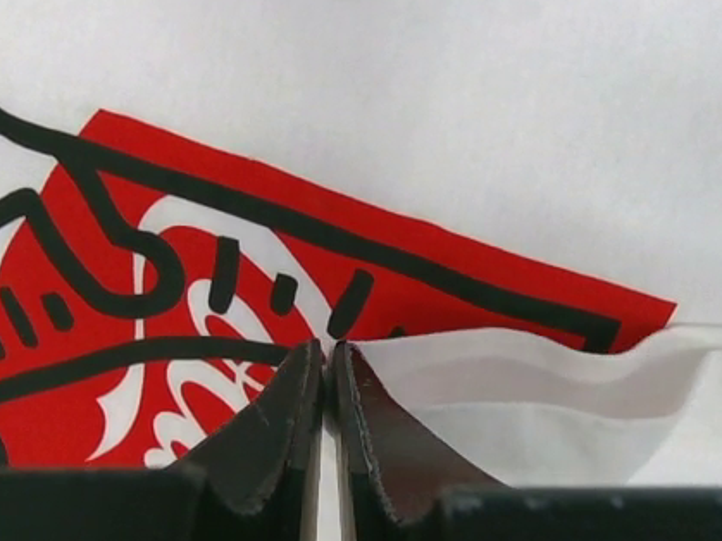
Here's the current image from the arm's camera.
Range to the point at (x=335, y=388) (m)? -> Depth: 0.112 m.
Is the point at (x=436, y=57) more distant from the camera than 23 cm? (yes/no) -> no
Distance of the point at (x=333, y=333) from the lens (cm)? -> About 18.5 cm from the camera.
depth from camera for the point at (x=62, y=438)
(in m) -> 0.206 m.
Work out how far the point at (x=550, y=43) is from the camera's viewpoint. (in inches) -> Somewhere near 6.0 in.
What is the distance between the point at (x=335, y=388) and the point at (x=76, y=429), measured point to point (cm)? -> Roughly 12.8 cm in a straight line.
